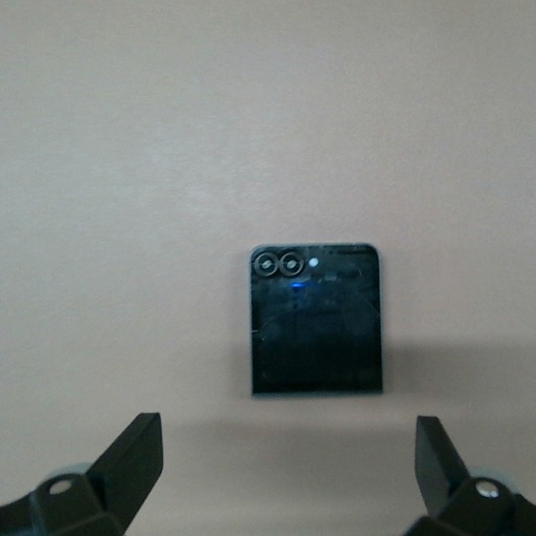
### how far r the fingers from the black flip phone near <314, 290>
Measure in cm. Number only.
9.0

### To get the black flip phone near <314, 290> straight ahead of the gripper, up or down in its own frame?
up

